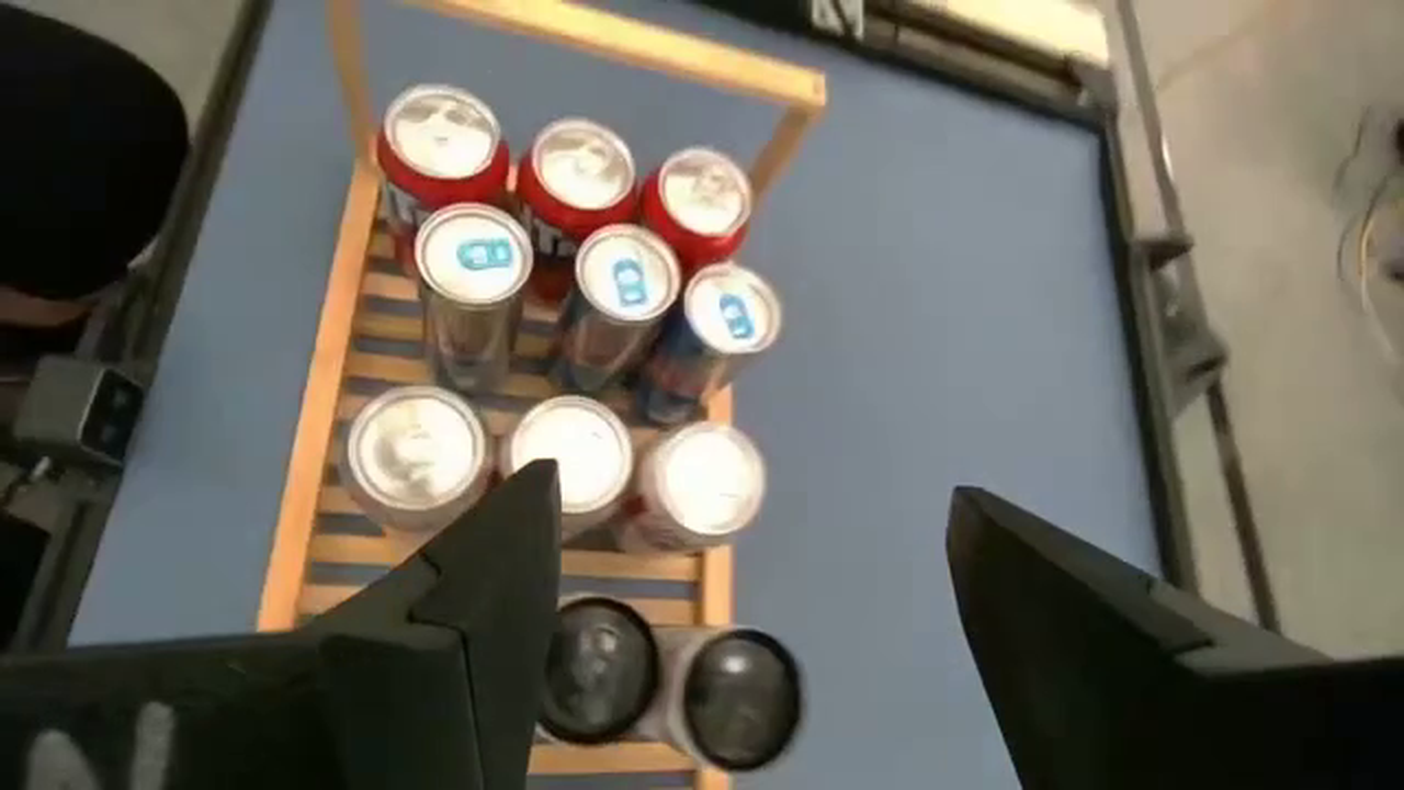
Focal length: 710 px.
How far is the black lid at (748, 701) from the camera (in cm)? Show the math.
Actual span ≈ 4.9 cm
Opposite edges: (685, 701), (799, 701)
Span in the image = 799 - 685 = 114 px
Distance = focal length · actual span / span in the image = 710 · 4.9 / 114 = 30.5 cm
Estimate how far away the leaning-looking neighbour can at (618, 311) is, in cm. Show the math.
Actual span ≈ 4.5 cm
Opposite edges: (570, 298), (659, 323)
Span in the image = √((659 - 570)² + (323 - 298)²) = 92 px
Distance = focal length · actual span / span in the image = 710 · 4.5 / 92 = 34.7 cm
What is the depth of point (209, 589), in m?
0.366
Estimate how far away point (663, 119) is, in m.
0.584
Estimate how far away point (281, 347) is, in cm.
42.8
